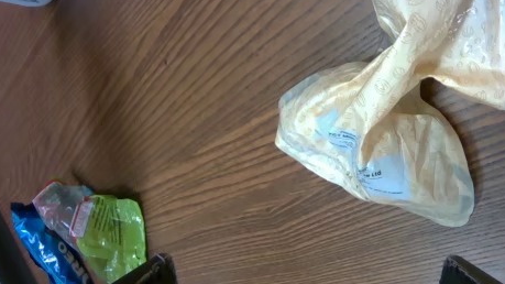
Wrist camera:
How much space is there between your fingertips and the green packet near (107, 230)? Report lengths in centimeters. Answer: 40.0 cm
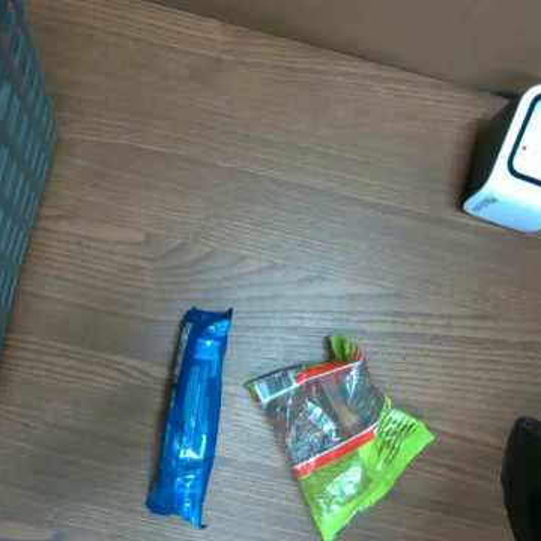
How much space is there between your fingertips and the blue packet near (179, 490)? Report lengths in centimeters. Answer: 36.2 cm
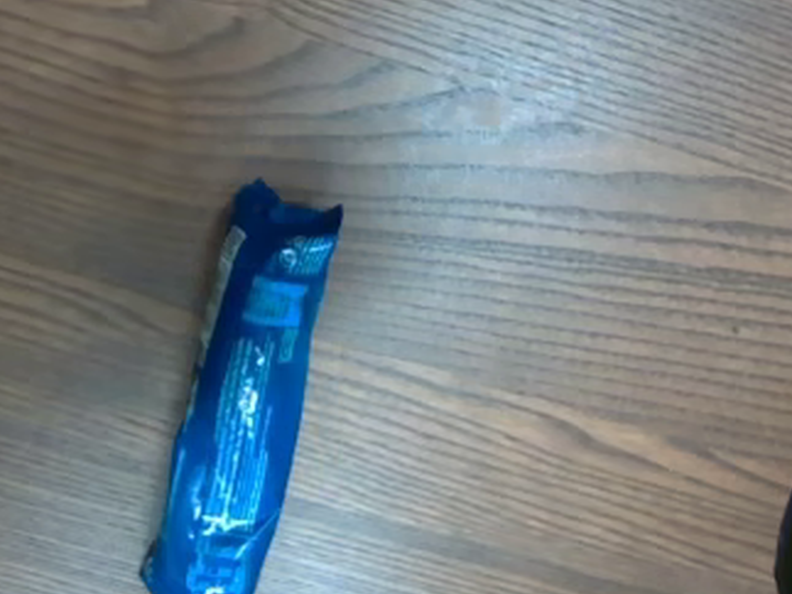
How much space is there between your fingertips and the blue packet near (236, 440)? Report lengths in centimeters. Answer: 22.2 cm
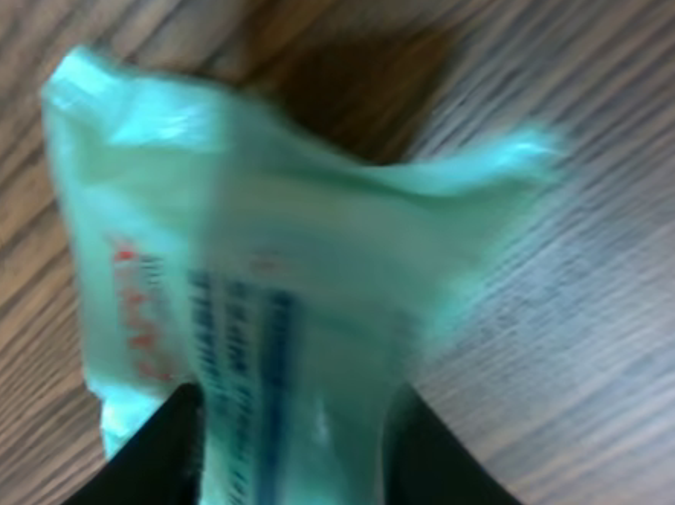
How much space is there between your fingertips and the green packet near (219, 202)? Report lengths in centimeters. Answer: 4.1 cm
